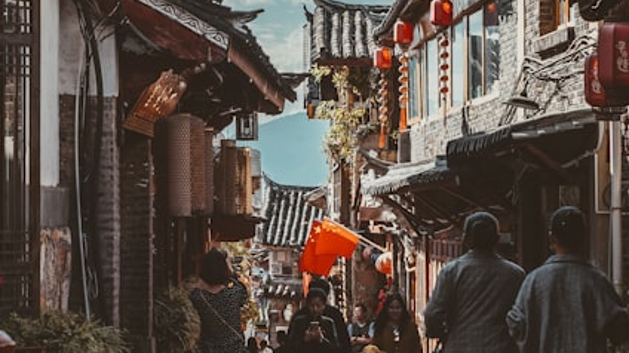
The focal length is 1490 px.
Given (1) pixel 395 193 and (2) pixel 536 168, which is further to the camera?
(1) pixel 395 193

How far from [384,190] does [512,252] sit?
464cm

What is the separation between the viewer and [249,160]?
25753 millimetres

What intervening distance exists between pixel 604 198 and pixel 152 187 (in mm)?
4897

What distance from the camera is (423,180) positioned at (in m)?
21.8

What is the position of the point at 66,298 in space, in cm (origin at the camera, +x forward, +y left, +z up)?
(1383, 232, -115)

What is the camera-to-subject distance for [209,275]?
1182 cm

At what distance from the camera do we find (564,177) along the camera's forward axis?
18.1 meters

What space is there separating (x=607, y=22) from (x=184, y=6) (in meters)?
5.67

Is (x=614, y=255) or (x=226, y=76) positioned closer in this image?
(x=614, y=255)

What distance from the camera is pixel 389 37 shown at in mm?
30135

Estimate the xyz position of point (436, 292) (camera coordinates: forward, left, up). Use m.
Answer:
(8.73, -0.70, -0.67)

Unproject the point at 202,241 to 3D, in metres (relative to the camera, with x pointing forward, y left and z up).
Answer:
(24.43, 1.83, -1.06)

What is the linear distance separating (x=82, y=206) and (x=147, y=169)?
2029mm

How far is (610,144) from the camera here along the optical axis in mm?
16086

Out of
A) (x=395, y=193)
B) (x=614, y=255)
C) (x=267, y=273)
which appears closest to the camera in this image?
(x=614, y=255)

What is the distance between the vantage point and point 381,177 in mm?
27066

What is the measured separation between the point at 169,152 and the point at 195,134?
0.53 meters

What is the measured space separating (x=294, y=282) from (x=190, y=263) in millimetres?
22693

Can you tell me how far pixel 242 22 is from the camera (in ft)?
61.7

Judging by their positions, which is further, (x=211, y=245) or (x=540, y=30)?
(x=211, y=245)

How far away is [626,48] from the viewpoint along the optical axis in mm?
10662

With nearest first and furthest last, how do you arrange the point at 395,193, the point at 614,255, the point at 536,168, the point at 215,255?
the point at 215,255
the point at 614,255
the point at 536,168
the point at 395,193
